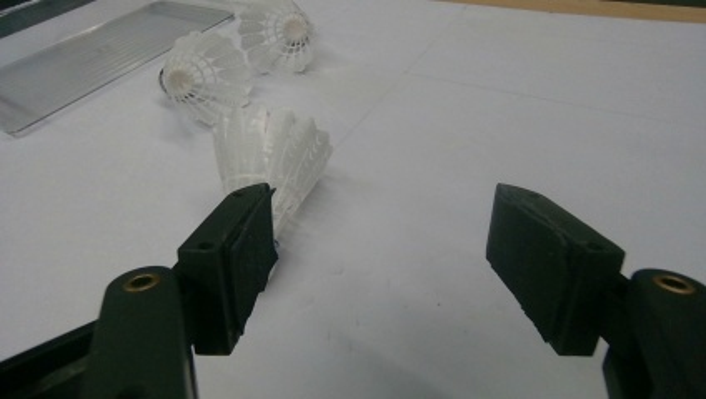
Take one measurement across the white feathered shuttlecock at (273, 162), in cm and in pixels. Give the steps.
Physical size ≈ 5.4 cm
Endpoints: (218, 123), (310, 189)
Size in the image = sqrt((310 - 218)^2 + (189 - 123)^2) = 113 px
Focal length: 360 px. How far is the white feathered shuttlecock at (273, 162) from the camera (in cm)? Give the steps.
Distance from the camera = focal length * physical size / size in the image = 360 * 5.4 / 113 = 17.2 cm
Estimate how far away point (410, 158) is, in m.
0.22
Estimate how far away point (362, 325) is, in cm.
15.1
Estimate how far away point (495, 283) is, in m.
0.16
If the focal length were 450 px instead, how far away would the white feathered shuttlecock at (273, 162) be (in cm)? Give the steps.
Distance from the camera = focal length * physical size / size in the image = 450 * 5.4 / 113 = 21.5 cm
